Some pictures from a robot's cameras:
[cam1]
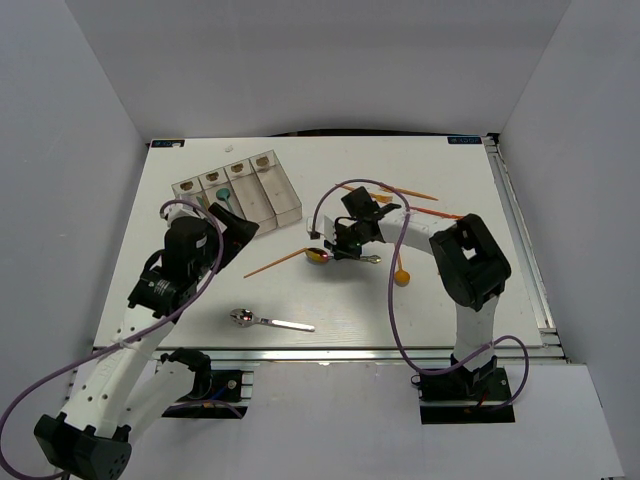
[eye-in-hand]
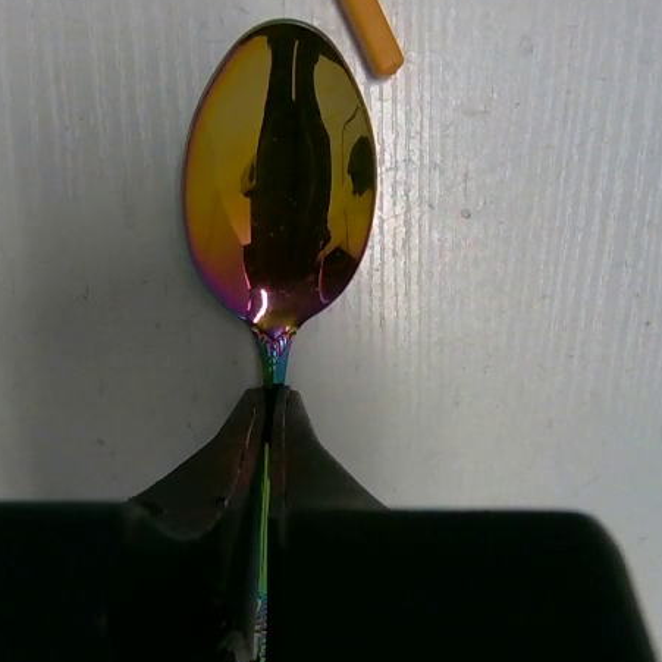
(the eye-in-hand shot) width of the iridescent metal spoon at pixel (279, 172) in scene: 4.3 cm
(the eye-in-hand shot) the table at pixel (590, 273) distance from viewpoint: 14.6 cm
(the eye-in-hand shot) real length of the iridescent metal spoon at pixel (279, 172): 7.3 cm
